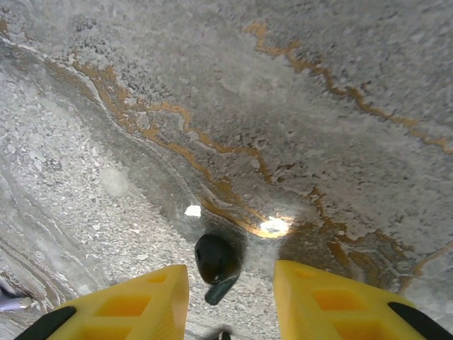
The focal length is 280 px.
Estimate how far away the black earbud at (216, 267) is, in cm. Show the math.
Physical size ~ 1.4 cm
Edge pixels: (199, 272), (240, 262)
Size in pixels = sqrt((240 - 199)**2 + (272 - 262)**2) = 42 px
Distance from the camera = focal length * physical size / size in pixels = 280 * 1.4 / 42 = 9.3 cm
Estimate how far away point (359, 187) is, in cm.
7.5
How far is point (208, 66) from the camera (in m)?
0.074
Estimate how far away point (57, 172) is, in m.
0.108
